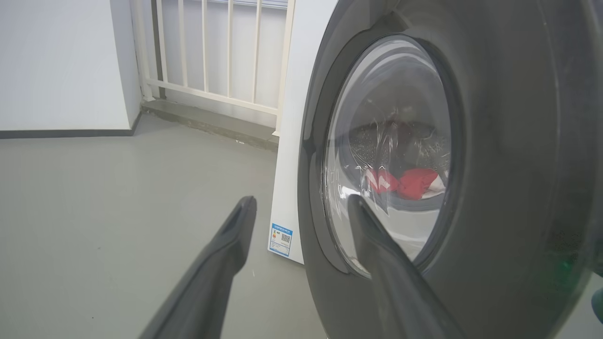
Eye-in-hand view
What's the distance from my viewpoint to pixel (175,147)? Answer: It's about 55.0 inches away.
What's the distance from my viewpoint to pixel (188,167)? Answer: It's about 47.3 inches away.
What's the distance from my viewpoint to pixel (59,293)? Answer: It's about 21.4 inches away.
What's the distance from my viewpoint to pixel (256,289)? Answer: It's about 25.8 inches away.
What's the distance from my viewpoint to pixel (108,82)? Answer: It's about 51.5 inches away.
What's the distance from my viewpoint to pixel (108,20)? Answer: It's about 46.3 inches away.
